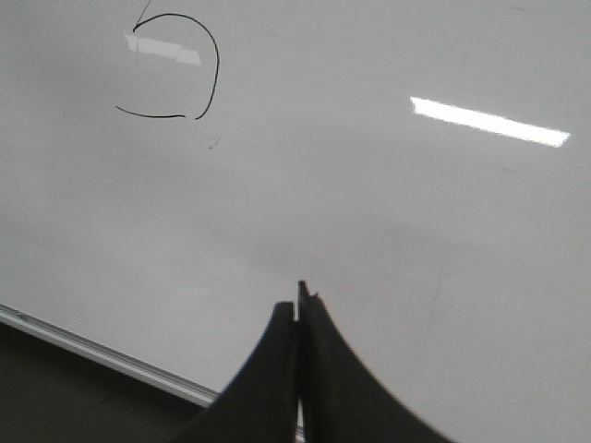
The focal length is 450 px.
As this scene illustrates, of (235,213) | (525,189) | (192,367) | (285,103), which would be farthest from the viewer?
(192,367)

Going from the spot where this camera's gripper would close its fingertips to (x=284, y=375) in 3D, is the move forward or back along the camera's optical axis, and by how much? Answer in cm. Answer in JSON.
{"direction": "back", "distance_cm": 3.7}

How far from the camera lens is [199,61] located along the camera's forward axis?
1.176 ft

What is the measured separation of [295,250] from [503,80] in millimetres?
189

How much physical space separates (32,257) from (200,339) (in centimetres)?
18.2

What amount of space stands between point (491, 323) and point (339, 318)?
110 mm

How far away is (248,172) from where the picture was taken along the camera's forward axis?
0.361 meters

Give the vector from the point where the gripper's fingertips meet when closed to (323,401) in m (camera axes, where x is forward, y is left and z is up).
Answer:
(-0.044, -0.002, 0.002)

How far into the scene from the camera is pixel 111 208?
401mm

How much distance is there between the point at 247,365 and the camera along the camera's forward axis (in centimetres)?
8.3

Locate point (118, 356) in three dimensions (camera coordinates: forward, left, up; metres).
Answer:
(0.423, 0.160, -0.135)

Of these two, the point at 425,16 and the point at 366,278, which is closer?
the point at 425,16

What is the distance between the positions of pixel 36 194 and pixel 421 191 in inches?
13.39

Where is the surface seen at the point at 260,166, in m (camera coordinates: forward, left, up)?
(0.357, 0.025, 0.035)

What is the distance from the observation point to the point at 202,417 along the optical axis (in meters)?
0.068

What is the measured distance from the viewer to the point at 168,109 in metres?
0.372

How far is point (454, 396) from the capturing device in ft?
1.122

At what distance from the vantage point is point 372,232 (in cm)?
34.1

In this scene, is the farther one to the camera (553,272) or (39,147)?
(39,147)

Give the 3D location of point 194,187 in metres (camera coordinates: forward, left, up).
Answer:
(0.376, 0.081, 0.019)

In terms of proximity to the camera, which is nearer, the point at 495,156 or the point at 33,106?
the point at 495,156

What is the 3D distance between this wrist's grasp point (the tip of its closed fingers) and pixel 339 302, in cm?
24.5

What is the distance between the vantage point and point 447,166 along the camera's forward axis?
31.9 cm

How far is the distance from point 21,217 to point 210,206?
0.193 metres

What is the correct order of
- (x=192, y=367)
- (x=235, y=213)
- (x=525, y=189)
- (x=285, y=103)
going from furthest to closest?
(x=192, y=367) > (x=235, y=213) > (x=285, y=103) > (x=525, y=189)

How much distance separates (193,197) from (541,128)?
26.0 centimetres

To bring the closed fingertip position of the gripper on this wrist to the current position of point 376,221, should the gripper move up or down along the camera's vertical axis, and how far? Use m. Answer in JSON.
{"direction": "up", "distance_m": 0.024}
